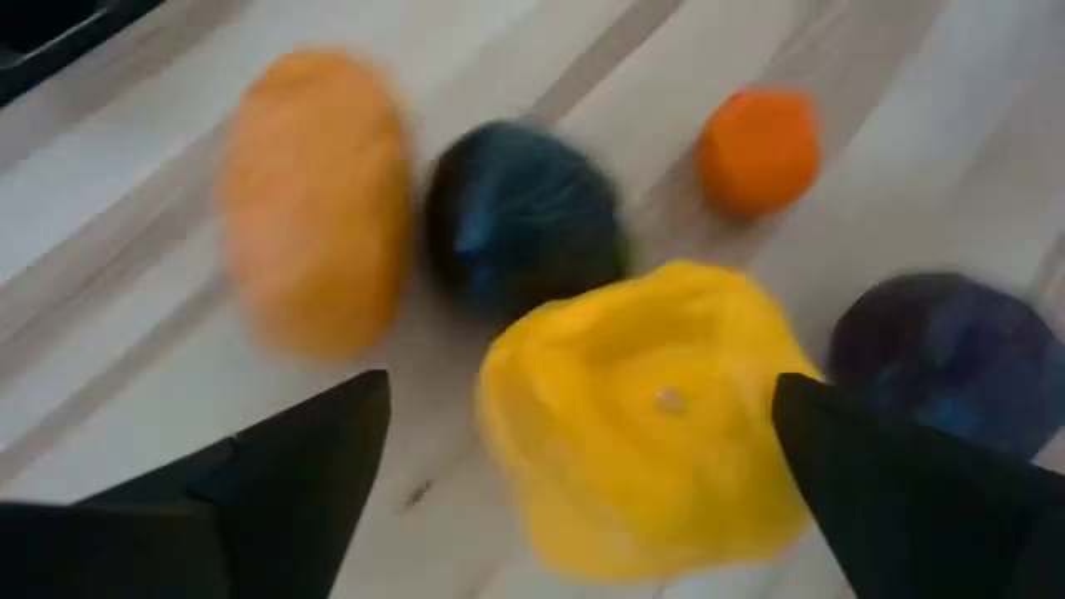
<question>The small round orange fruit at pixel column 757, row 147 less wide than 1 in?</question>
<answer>no</answer>
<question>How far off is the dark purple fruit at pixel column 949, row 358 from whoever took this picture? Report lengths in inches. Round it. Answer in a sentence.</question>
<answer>The depth is 6 in.</answer>
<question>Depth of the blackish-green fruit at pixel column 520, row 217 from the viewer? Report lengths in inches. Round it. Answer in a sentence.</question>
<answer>The blackish-green fruit at pixel column 520, row 217 sits about 5 in away.</answer>
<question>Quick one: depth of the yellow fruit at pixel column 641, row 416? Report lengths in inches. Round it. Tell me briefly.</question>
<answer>4 in or so.</answer>
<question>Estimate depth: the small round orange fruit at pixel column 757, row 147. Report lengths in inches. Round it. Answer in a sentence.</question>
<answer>It's about 7 in away.</answer>
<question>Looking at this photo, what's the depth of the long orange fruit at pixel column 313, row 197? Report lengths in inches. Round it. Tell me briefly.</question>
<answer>5 in.</answer>
